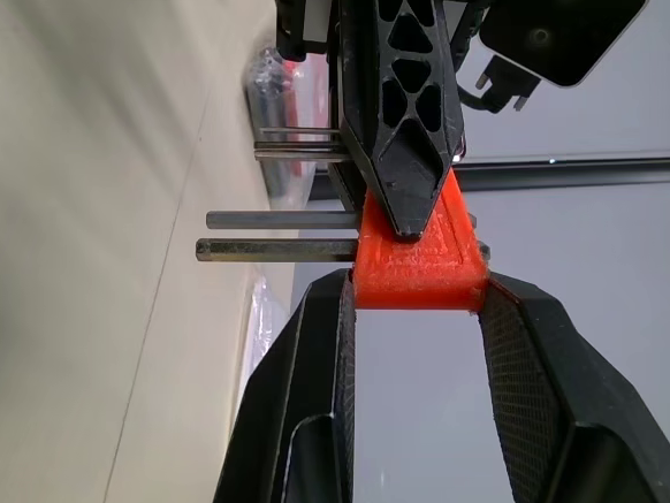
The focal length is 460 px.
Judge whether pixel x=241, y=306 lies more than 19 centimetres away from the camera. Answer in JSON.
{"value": true}
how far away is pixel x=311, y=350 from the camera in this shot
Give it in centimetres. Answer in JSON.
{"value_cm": 7.0}
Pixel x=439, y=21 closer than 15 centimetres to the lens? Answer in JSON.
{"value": true}
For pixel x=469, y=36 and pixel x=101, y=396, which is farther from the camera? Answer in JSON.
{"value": "pixel x=101, y=396"}
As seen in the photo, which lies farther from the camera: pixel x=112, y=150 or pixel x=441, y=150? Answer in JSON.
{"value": "pixel x=112, y=150"}
